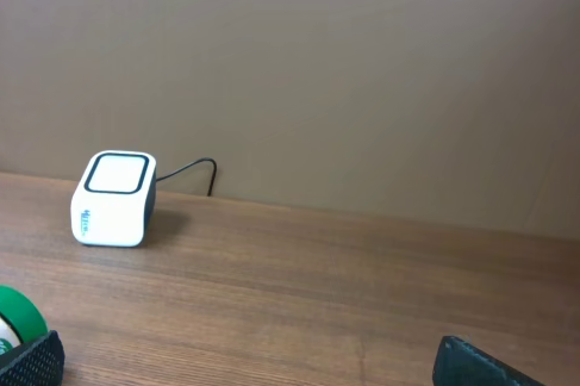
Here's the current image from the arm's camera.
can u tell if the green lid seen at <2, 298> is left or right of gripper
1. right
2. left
2. left

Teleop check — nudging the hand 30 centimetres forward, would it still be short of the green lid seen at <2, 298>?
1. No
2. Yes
1. No

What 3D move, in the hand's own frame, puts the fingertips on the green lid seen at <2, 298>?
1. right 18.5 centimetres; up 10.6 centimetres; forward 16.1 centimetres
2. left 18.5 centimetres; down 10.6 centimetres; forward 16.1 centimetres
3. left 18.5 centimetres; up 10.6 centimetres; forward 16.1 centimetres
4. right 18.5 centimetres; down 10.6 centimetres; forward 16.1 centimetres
2. left 18.5 centimetres; down 10.6 centimetres; forward 16.1 centimetres

